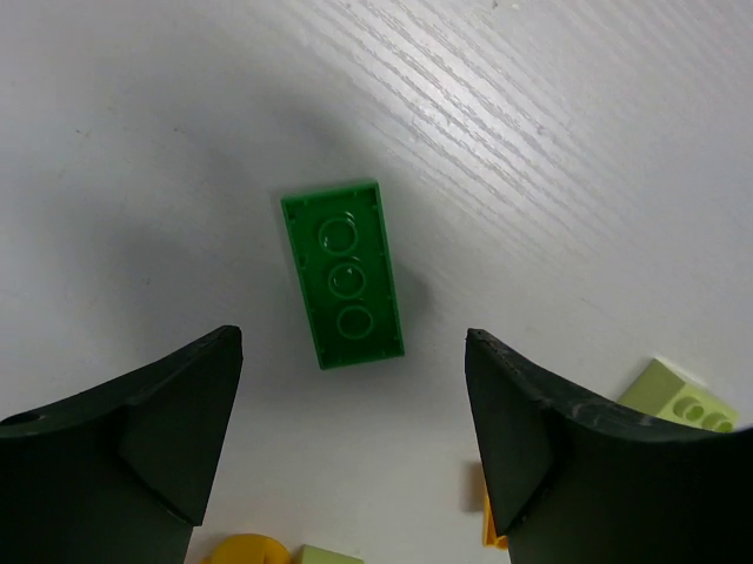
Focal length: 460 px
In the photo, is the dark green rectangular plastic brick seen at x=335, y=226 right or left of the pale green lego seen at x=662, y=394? Left
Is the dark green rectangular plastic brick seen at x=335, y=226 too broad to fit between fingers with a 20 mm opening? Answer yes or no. Yes
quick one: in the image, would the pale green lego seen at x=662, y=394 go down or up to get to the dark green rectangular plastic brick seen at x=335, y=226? Up
